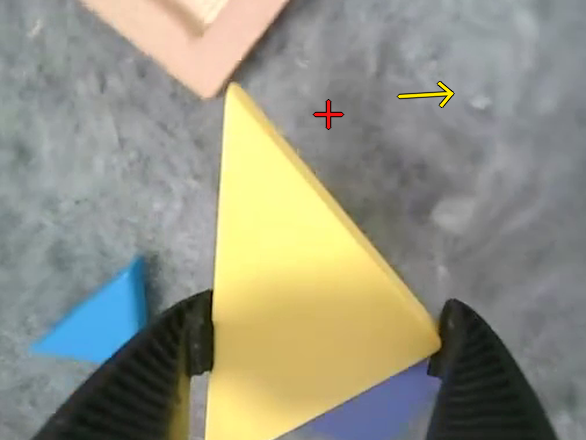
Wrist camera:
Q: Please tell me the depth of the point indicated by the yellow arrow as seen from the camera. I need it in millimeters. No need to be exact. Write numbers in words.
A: One hundred thirty millimetres.
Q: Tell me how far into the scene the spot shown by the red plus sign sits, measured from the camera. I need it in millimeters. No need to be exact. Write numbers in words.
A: One hundred thirty-two millimetres.
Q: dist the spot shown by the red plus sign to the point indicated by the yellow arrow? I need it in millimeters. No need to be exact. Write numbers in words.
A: Thirty-one millimetres.
